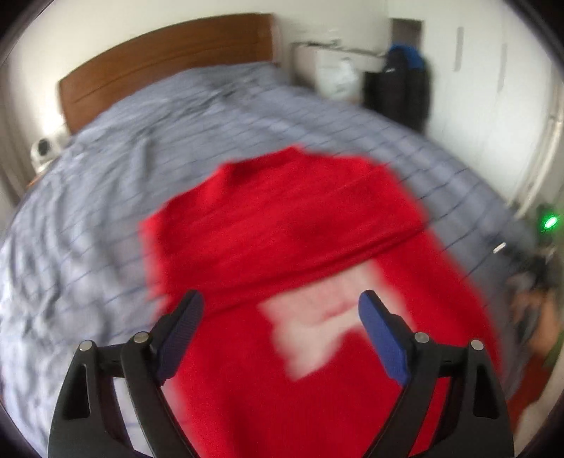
Q1. Which object lies further away from the lens, the point at column 372, row 267 or the point at column 195, row 165?
A1. the point at column 195, row 165

Q2. How far is the point at column 263, row 310 from me, looking through this camera in inches? Round it.
A2. around 8 inches

Q3. Where along the depth axis is the point at column 309, row 246, counting from the camera in inches? Round it.
A3. around 10 inches

Q4. I'm wondering how far the point at column 226, row 379 is from the point at column 372, row 267. (Unit: inches) Round it.
A4. around 7 inches

Q5. Does the point at column 239, row 59 sit beyond the 100 inches mark from the camera?
A5. no

Q6. Depth of the point at column 310, row 245 from the viewer in inches? Round it.
A6. around 10 inches

Q7. What is the distance between the camera and the point at column 226, row 379 in inches? Round it.
A7. around 6 inches

Q8. Length of the straight line joining the point at column 263, row 310 and the point at column 195, row 165 in inches? Round it.
A8. around 13 inches

